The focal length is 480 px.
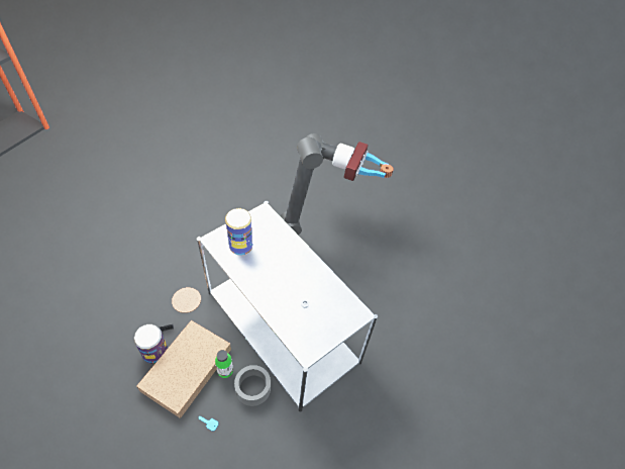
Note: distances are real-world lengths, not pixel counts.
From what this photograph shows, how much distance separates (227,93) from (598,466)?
6.308 ft

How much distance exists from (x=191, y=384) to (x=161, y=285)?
1.223ft

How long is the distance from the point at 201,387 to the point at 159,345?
0.549 ft

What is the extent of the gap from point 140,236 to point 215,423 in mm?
705

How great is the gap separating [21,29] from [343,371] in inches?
90.29

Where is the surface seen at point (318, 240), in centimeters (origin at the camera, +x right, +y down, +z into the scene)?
(2.2, 2.0, 170.9)

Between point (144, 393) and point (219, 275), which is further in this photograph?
point (219, 275)

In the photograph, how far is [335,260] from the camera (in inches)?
65.37

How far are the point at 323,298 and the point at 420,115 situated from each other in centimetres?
125.4

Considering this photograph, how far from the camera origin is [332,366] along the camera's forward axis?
1.415 meters

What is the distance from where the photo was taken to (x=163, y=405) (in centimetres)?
131.4

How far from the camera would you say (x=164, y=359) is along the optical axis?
1.366m

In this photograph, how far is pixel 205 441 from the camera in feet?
4.201

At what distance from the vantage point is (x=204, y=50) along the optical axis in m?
2.380

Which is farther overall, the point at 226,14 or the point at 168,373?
the point at 226,14

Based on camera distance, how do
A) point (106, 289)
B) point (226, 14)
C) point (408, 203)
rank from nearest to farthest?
point (106, 289) → point (408, 203) → point (226, 14)

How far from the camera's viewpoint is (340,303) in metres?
1.226

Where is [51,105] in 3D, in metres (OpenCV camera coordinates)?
(-1.106, -0.547, 2.060)

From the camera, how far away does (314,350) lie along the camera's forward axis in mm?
1145

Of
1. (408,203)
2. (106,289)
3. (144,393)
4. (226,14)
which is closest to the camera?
(144,393)

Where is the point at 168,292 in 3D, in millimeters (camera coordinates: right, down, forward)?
(-460, 185, 1545)

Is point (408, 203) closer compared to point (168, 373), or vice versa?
point (168, 373)

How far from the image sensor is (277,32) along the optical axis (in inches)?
99.01
